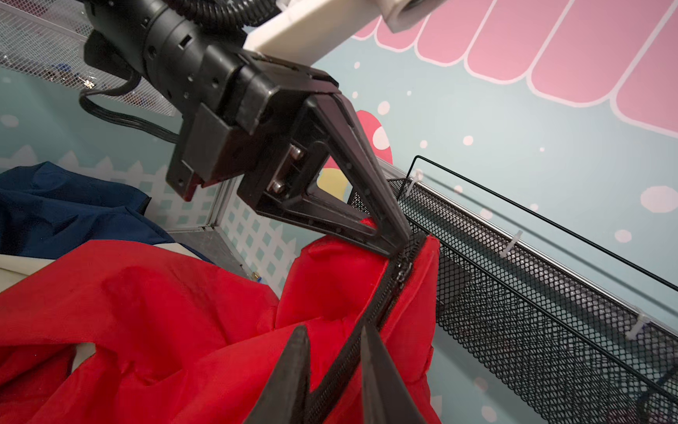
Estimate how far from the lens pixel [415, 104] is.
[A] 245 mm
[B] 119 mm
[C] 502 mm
[C] 502 mm

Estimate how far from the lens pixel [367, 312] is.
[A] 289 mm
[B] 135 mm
[B] 135 mm

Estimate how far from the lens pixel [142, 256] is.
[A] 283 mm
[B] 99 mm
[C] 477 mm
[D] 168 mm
[A] 283 mm

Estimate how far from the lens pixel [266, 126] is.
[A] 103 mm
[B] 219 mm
[A] 103 mm

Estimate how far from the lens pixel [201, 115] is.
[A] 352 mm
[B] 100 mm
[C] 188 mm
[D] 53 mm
[B] 100 mm

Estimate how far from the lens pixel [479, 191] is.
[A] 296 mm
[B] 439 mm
[B] 439 mm

